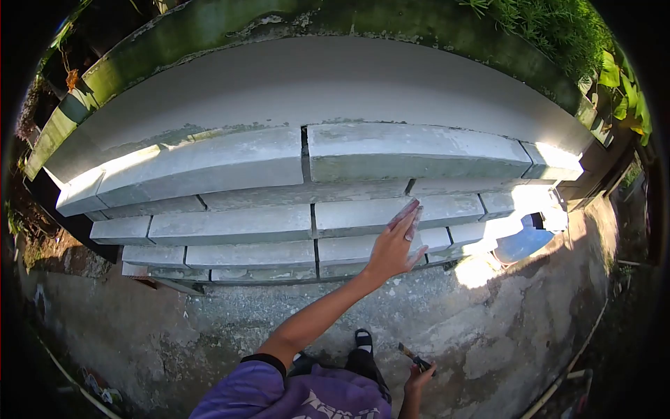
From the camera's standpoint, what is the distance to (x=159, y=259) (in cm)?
73.6

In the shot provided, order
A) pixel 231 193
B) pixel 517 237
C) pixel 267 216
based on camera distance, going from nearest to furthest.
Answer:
pixel 231 193, pixel 267 216, pixel 517 237

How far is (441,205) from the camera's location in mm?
637

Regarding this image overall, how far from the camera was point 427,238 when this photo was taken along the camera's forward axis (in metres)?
0.884

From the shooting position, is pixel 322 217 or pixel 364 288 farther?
pixel 322 217

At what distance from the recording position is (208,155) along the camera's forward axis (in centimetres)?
34.4

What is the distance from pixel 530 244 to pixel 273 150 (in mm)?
1824

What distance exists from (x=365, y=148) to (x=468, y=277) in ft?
5.679

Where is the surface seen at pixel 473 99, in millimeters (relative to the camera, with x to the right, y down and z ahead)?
(383, -308, 442)

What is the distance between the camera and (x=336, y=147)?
0.355 m

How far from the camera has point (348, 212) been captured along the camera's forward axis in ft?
2.005

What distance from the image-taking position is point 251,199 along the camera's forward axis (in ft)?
1.856

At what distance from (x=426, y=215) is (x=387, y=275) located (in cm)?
28.1

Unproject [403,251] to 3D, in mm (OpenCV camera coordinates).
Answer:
(137, 81, 411)

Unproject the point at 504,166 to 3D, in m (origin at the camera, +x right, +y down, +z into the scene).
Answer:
(0.420, -0.111, 0.400)

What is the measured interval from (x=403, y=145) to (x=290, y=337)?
421 millimetres

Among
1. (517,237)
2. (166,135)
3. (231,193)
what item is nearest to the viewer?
(166,135)

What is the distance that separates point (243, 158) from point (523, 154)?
2.246 ft

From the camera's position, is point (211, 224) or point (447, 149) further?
point (211, 224)

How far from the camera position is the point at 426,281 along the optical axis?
1523 millimetres

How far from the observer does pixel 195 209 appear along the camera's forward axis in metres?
0.575

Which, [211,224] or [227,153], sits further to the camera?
[211,224]

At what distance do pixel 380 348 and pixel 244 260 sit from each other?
1.151 meters
